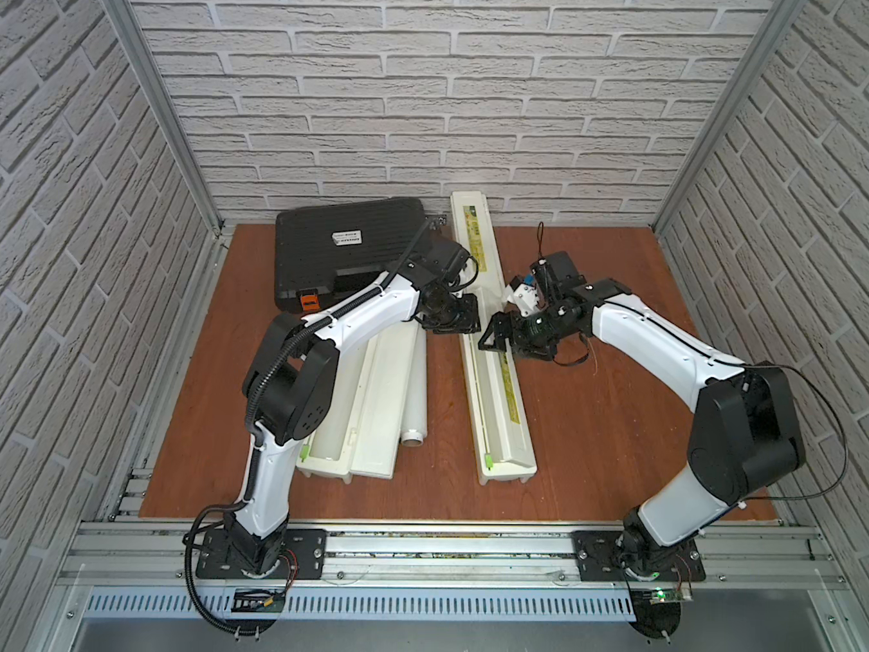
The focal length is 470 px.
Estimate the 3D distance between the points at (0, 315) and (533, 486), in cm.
85.0
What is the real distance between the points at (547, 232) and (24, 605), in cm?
122.3
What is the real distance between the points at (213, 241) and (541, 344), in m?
0.913
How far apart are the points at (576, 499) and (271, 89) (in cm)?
99.3
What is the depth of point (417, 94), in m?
0.998
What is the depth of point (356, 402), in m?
0.845
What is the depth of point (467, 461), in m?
0.859
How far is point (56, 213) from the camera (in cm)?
71.1
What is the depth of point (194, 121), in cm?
104.2
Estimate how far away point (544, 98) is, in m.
1.002
